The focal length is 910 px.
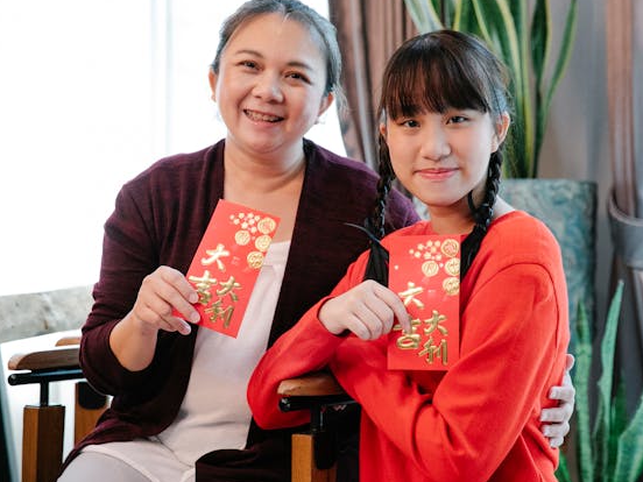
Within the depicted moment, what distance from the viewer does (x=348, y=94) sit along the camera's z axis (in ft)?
9.50

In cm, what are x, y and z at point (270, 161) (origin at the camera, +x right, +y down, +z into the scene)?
(-9, -15, 166)

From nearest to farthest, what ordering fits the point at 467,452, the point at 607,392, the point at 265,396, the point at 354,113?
the point at 467,452 → the point at 265,396 → the point at 607,392 → the point at 354,113

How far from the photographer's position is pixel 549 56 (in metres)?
2.81

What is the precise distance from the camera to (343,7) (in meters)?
2.89

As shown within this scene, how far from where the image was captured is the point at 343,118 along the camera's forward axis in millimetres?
2868

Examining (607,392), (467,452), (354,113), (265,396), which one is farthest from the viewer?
(354,113)

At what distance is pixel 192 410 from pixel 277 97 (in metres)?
0.56

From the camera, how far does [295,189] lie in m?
1.70

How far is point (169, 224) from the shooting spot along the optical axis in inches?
64.5

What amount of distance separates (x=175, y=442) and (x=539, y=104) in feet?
5.31

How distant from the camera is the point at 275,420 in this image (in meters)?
1.43

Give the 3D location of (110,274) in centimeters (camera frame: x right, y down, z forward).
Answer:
(-38, 6, 163)

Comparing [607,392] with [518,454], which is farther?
[607,392]

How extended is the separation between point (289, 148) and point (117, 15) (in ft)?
5.09

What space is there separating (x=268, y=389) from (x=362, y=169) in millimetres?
528

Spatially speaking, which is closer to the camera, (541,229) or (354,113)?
(541,229)

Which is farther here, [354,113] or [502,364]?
[354,113]

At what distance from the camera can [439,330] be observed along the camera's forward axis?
48.7 inches

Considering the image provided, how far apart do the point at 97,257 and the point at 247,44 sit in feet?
5.10

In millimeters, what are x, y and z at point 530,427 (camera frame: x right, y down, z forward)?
(290, 260, 1273)

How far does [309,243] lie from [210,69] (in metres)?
0.40

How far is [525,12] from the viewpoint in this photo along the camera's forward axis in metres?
2.63
